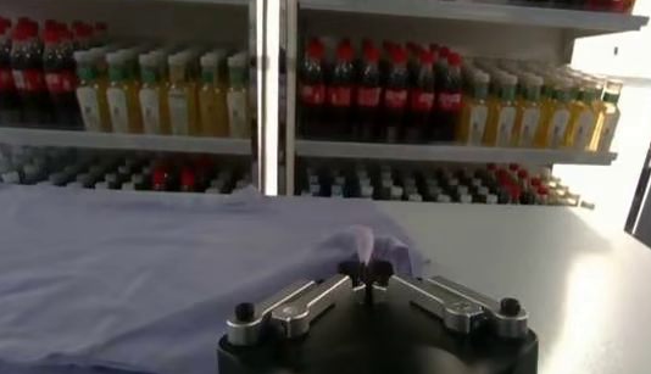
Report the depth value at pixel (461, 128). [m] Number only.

1.052

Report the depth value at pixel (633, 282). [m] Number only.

0.367

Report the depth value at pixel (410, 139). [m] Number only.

1.055

